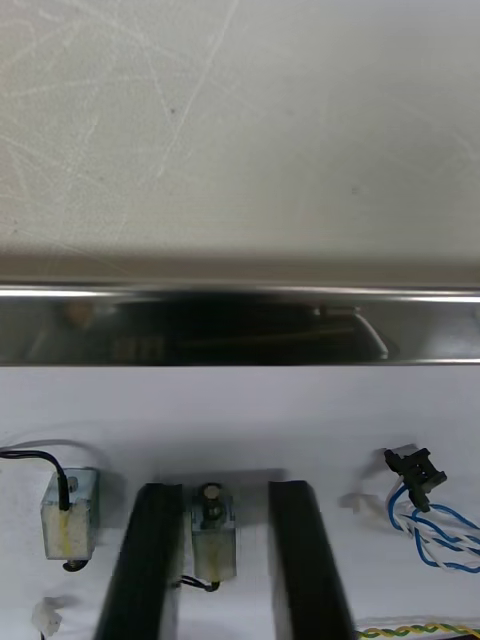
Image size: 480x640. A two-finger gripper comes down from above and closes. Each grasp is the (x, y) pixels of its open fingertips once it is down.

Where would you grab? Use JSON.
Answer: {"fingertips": [[5, 509], [143, 502]]}

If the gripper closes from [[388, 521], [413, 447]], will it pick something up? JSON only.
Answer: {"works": false, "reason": "slips"}

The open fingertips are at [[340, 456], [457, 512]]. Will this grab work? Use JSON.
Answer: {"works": true}

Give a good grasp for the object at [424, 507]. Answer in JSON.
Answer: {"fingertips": [[341, 478], [450, 498]]}

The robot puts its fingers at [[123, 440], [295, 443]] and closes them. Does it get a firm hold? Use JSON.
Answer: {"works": false, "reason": "misses"}

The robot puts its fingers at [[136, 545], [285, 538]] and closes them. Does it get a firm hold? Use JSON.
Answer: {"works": true}

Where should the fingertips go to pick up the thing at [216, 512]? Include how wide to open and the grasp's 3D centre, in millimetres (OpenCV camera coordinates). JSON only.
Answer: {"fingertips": [[152, 529], [270, 525]], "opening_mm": 32, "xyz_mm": [-5, 59, 105]}

